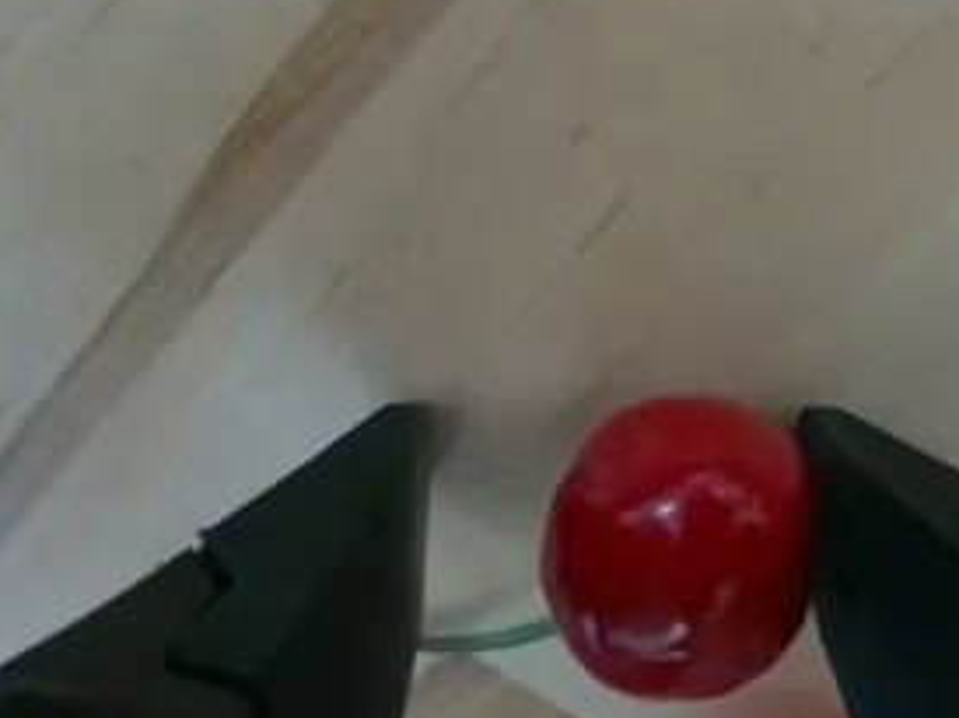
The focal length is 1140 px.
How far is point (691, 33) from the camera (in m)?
0.093
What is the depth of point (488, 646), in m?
0.120
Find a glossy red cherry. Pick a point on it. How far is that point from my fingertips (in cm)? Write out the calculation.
Where the fingertips would meet: pixel (615, 454), depth ≈ 11.0 cm
Glossy red cherry: pixel (684, 544), depth ≈ 9.1 cm
Ahead = object depth - fingertip depth = 9.1 - 11.0 = -1.9 cm
Right of the fingertips ≈ 0.4 cm
Down from the fingertips ≈ 0.4 cm
Straight-line distance = √(ahead² + right² + down²) = √((-1.9)² + 0.4² + 0.4²) = 2.0 cm
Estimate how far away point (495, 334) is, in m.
0.105
